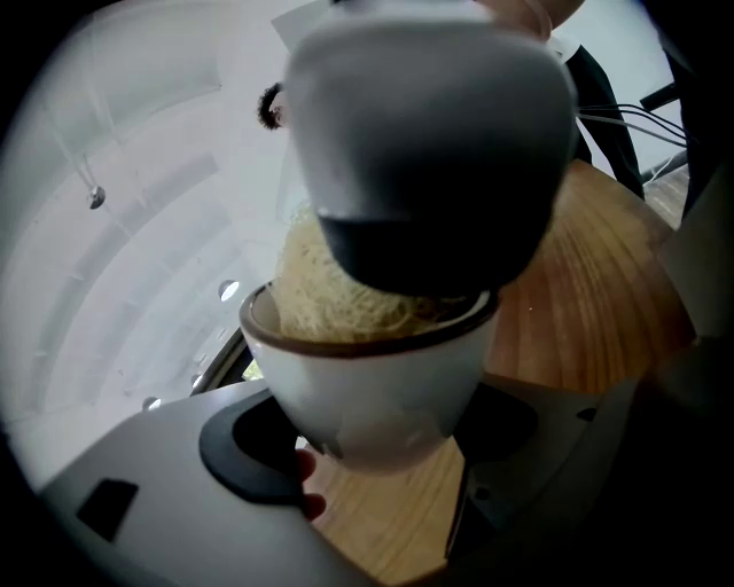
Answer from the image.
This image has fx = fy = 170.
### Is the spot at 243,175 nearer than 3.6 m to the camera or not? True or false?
True.

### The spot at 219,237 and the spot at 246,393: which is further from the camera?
The spot at 219,237.

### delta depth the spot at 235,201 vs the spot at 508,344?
2.25 m.

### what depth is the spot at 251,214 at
2.60 m.

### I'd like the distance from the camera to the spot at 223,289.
2.84 m.

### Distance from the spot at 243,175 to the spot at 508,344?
3.28 m.

